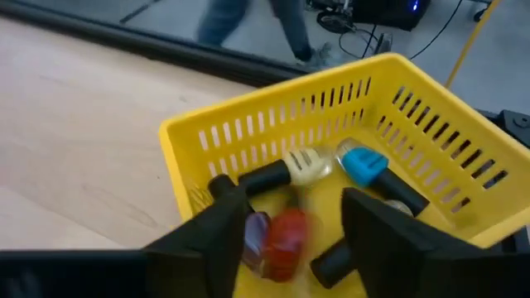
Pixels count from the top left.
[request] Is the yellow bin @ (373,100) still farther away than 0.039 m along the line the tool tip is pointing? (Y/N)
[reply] Y
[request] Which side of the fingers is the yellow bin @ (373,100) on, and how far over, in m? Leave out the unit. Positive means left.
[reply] -0.064
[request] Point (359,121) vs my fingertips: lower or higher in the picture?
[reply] higher
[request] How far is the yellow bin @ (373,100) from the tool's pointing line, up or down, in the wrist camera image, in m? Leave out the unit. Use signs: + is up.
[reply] +0.023
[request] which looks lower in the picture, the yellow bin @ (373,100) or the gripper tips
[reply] the gripper tips
